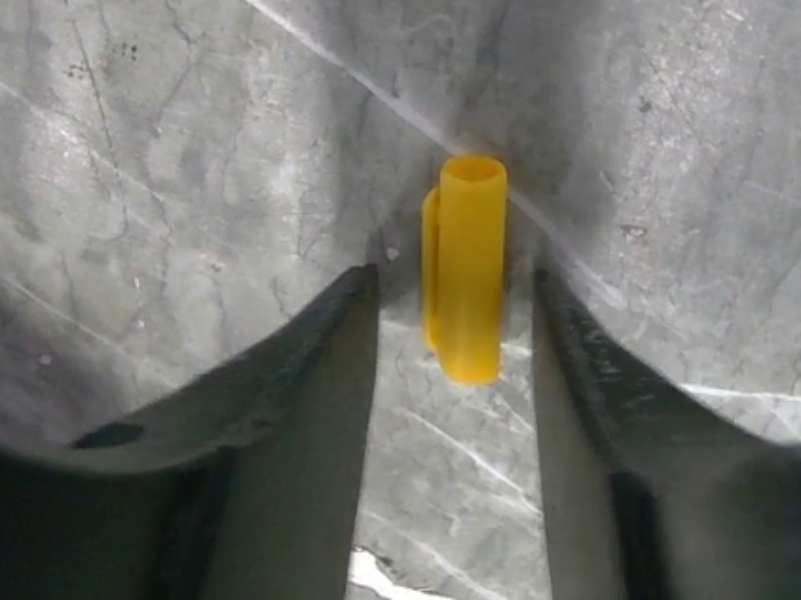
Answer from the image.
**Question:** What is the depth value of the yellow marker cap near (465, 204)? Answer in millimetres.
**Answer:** Approx. 133 millimetres

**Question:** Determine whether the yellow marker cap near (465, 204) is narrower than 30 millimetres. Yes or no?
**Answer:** Yes

